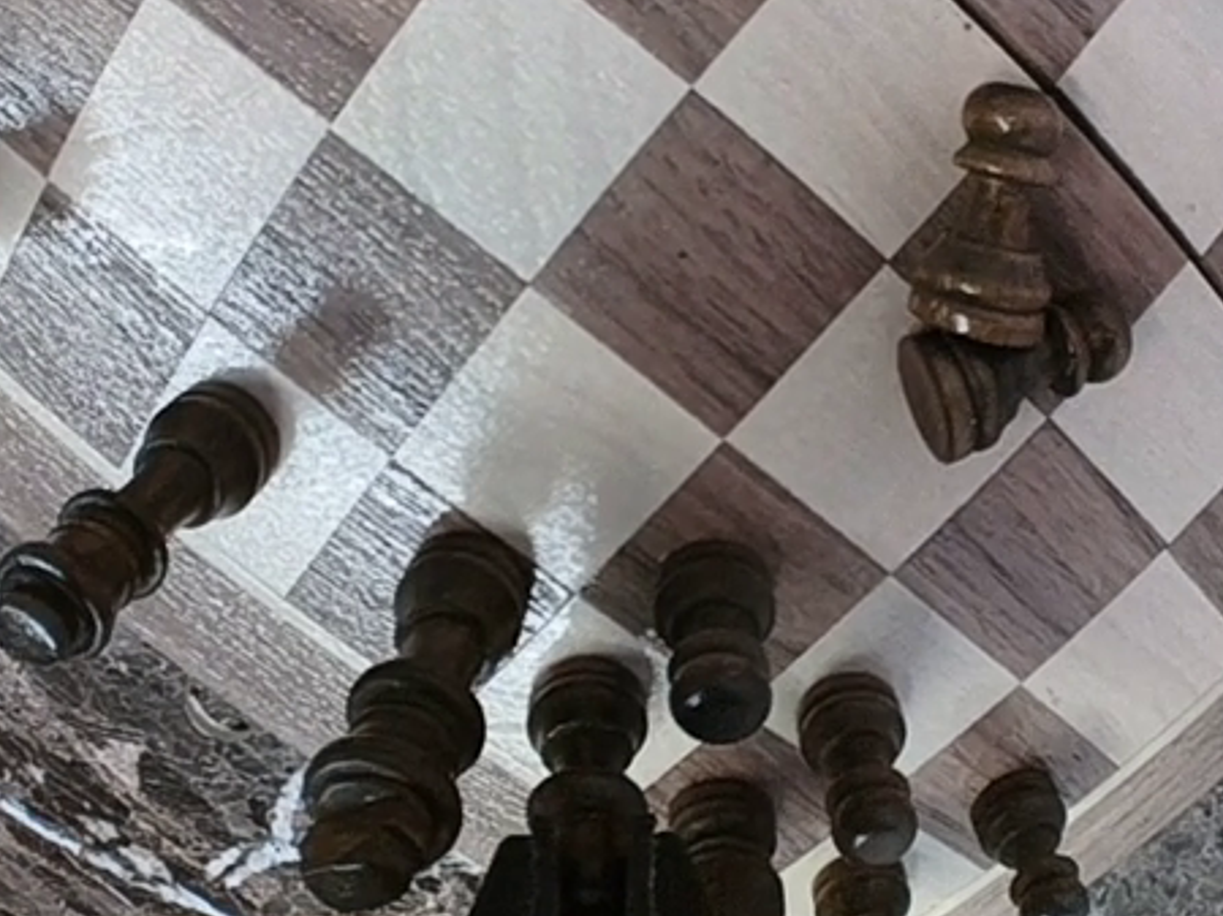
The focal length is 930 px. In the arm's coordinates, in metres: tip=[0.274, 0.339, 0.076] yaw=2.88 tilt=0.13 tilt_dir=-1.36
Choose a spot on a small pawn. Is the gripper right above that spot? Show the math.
Small pawn: at (1020, 811)
Where the gripper would land: (589, 865)
Error right in the picture: about 0.065 m
Error up in the picture: about -0.021 m (measured parallel to the ground, though from here the point appears above the landing spot)
Picture right, in the arm's axes = (cos(yaw), sin(yaw)) = (cos(2.88), sin(2.88)) = (-0.966, 0.259)
Picture up, in the arm's axes = (-sin(yaw), cos(yaw)) = (-0.259, -0.966)
Move = error right * picture right + error up * picture up = 0.065 * (-0.966, 0.259) + (-0.021) * (-0.259, -0.966) = (-0.057, 0.037) m
New position = tip + move = (0.274, 0.339) + (-0.057, 0.037) = (0.217, 0.376) m
Distance to move = sqrt((-0.057)^2 + 0.037^2) = 0.068 m
Lined up (within 0.02 m)? 0.068 >= 0.02, so no
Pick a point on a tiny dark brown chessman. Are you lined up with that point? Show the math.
Tiny dark brown chessman: at (379, 789)
Where the gripper would land: (589, 865)
Error right in the picture: about -0.019 m
Error up in the picture: about 0.020 m
Picture right, in the arm's axes = (cos(yaw), sin(yaw)) = (cos(2.88), sin(2.88)) = (-0.966, 0.259)
Picture up, in the arm's axes = (-sin(yaw), cos(yaw)) = (-0.259, -0.966)
Move = error right * picture right + error up * picture up = -0.019 * (-0.966, 0.259) + 0.020 * (-0.259, -0.966) = (0.013, -0.024) m
New position = tip + move = (0.274, 0.339) + (0.013, -0.024) = (0.287, 0.315) m
Distance to move = sqrt(0.013^2 + (-0.024)^2) = 0.027 m
Lined up (within 0.02 m)? 0.027 >= 0.02, so no
